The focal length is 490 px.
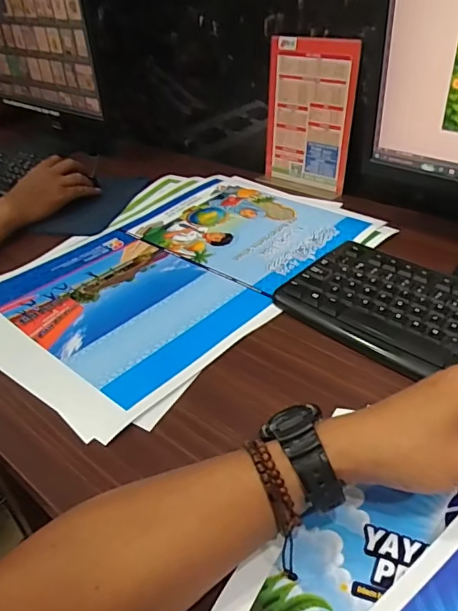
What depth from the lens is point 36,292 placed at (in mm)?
613

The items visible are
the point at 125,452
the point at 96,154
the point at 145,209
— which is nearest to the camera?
the point at 125,452

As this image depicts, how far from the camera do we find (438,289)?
522 mm

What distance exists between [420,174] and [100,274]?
416 mm

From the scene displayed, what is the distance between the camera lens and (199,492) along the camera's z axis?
0.29 m

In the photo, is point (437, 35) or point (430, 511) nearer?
point (430, 511)

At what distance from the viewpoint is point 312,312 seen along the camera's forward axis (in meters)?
0.52

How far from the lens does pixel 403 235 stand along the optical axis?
2.165 ft

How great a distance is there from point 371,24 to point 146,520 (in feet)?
2.17

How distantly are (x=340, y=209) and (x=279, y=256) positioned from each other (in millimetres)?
154

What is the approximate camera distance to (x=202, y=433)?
1.435ft

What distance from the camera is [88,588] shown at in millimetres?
267

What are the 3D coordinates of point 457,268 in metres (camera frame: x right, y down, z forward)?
(0.264, -0.043, 0.568)

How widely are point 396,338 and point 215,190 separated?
0.45m

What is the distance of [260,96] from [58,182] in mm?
359

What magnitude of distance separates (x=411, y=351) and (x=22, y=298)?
45.1cm

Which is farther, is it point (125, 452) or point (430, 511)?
point (125, 452)

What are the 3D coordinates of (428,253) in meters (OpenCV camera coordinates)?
(0.250, -0.065, 0.617)

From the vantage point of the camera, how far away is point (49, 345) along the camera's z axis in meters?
0.53

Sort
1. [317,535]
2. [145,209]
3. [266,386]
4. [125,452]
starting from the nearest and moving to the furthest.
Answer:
1. [317,535]
2. [125,452]
3. [266,386]
4. [145,209]

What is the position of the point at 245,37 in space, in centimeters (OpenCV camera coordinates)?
(2.7, -42.9, 79.5)

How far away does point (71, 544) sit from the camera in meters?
0.28

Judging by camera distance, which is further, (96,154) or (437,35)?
(96,154)
